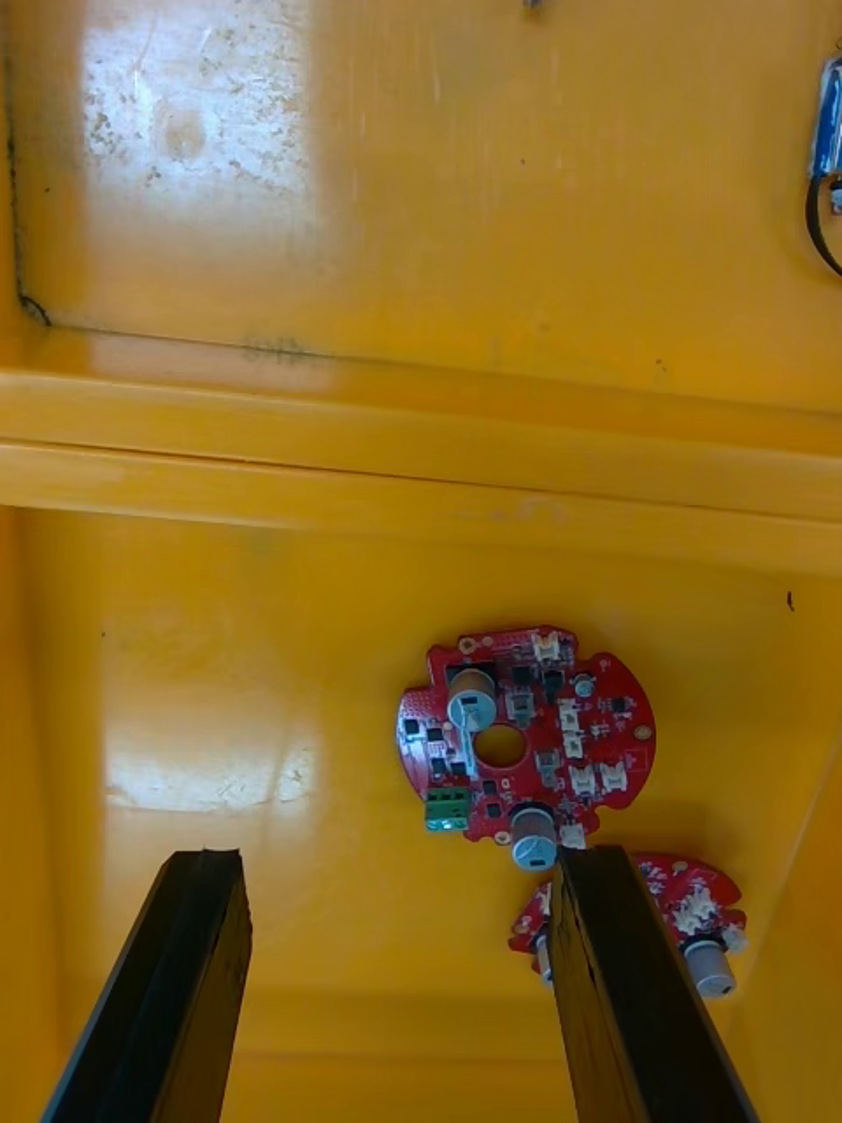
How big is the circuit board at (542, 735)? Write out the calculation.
True size ≈ 9.2 cm
Endpoints: (397, 732), (654, 738)
Size in the image = √((654 − 397)² + (738 − 732)²) = 257 px
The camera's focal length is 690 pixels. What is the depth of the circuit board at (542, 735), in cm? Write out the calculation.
Depth = focal length × true size / size in the image = 690 × 9.2 / 257 = 24.7 cm
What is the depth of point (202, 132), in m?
0.190
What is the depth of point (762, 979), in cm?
30.1
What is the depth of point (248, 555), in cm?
23.0
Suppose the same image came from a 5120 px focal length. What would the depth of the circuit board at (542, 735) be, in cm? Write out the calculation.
Depth = focal length × true size / size in the image = 5120 × 9.2 / 257 = 183.3 cm
